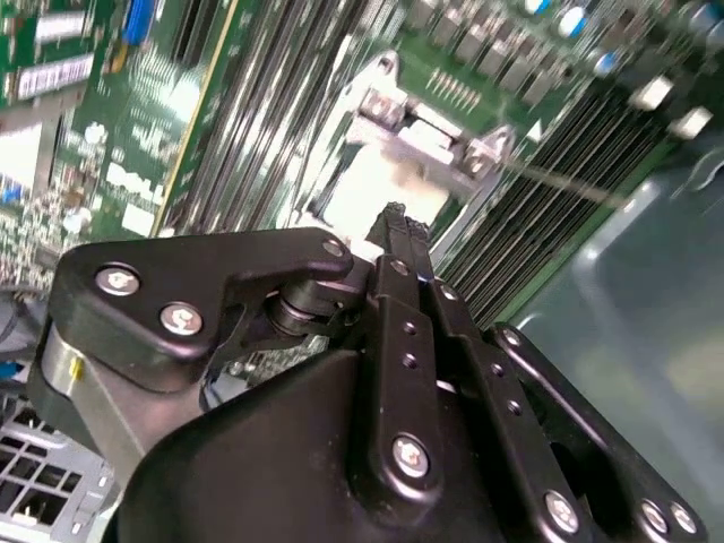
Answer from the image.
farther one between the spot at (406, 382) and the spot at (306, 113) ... The spot at (306, 113)
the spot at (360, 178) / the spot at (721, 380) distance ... 14 centimetres
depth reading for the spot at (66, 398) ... 7 centimetres
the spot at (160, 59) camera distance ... 17 centimetres
